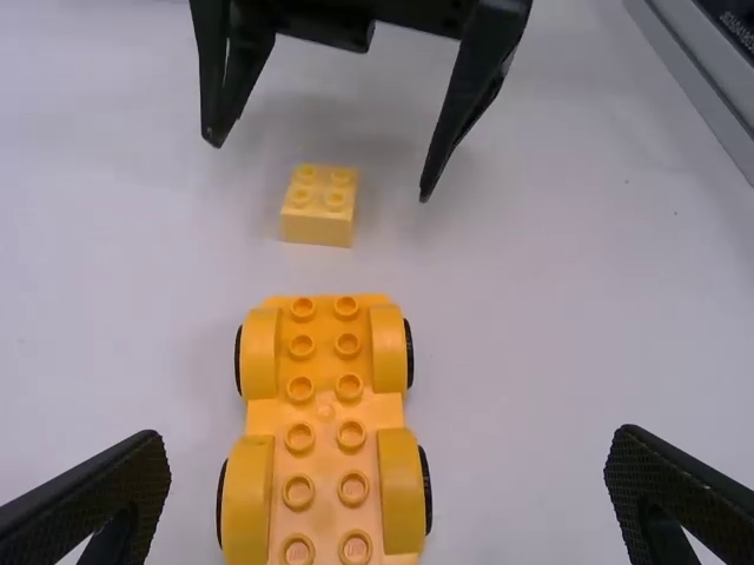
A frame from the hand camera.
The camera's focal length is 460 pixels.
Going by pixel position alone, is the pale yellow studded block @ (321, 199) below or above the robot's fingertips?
above
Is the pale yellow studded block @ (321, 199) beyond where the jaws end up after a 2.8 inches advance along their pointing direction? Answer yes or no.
yes
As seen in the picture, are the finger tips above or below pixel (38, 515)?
above
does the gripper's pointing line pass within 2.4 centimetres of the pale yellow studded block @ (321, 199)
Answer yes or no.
no
